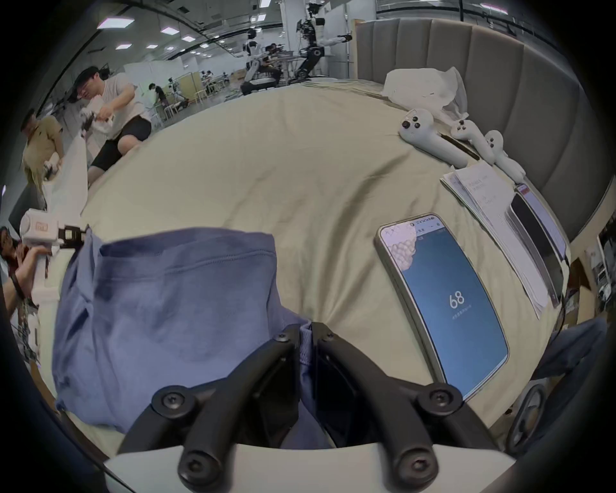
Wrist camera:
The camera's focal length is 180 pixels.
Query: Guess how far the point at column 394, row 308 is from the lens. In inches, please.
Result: 4.3 in
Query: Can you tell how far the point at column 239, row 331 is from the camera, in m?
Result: 0.113 m
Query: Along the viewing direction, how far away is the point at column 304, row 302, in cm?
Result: 11.8 cm
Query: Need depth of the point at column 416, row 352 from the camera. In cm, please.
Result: 9.1 cm
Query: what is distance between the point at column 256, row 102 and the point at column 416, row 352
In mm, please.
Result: 687 mm
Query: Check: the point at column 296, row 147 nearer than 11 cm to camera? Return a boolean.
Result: False
